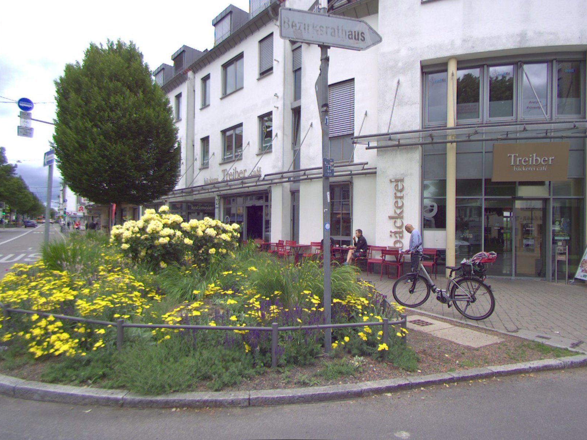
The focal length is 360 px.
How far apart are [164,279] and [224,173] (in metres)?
12.5

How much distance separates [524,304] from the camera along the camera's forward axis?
23.5 feet

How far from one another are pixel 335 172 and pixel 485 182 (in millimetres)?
4617

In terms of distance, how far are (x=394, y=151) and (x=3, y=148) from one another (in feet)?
185

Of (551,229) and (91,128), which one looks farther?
(91,128)

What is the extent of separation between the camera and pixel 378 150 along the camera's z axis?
446 inches

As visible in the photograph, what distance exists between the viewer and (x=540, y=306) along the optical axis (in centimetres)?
689

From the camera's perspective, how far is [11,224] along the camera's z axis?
72344 millimetres

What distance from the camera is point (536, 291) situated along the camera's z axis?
842cm

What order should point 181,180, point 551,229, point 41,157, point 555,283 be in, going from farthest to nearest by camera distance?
point 181,180
point 551,229
point 555,283
point 41,157

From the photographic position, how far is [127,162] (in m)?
13.7

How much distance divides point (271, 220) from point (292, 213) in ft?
3.02

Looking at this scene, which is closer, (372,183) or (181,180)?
(372,183)

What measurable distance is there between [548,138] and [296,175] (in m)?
7.92

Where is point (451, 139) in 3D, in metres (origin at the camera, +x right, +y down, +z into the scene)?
(4.49, -2.21, 10.35)

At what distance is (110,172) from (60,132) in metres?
2.12

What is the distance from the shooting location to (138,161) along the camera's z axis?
1670cm

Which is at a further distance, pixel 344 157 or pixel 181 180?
pixel 181 180

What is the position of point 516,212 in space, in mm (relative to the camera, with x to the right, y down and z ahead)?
(7521, -236, 12247)

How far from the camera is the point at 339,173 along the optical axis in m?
12.4

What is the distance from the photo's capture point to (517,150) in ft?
32.3

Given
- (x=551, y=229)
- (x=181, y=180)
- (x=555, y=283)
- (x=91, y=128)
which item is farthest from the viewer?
(x=181, y=180)

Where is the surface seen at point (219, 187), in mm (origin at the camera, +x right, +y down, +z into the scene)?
(-3638, -1546, 17745)
